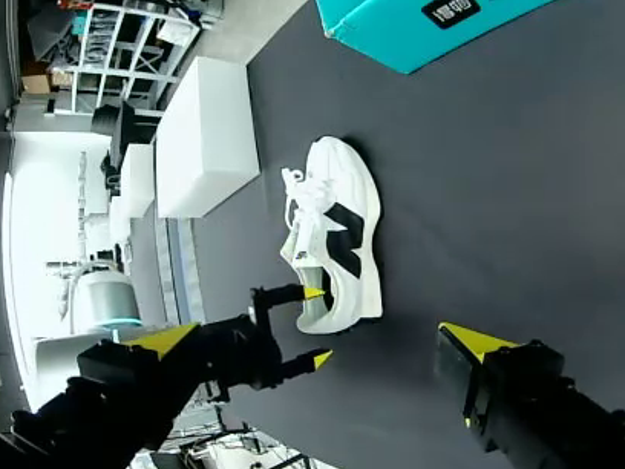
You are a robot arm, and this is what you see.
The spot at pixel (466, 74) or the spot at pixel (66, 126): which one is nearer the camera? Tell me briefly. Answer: It looks like the spot at pixel (466, 74) is nearer.
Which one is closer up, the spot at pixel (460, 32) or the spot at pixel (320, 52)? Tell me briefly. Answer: The spot at pixel (460, 32) is closer.
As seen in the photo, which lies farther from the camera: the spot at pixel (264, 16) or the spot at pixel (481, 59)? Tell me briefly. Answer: The spot at pixel (264, 16) is more distant.
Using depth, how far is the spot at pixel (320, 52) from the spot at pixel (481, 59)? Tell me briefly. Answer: Looks like 31.6 centimeters.
